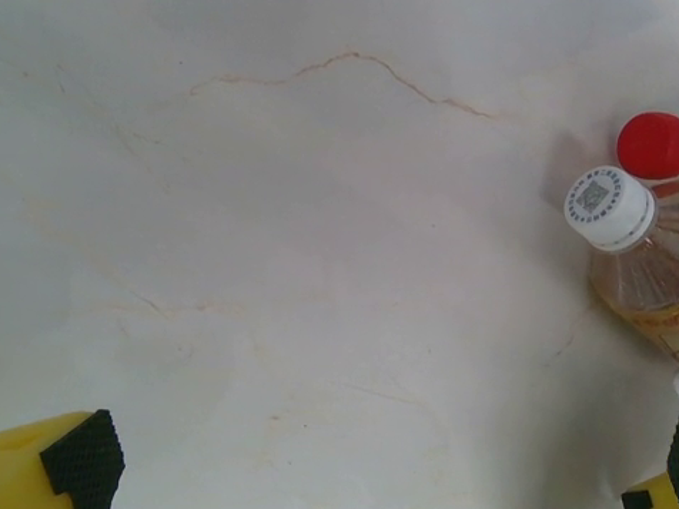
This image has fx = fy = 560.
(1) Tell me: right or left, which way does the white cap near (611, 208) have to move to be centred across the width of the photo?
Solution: Left.
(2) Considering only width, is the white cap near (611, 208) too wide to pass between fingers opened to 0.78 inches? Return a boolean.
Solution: True
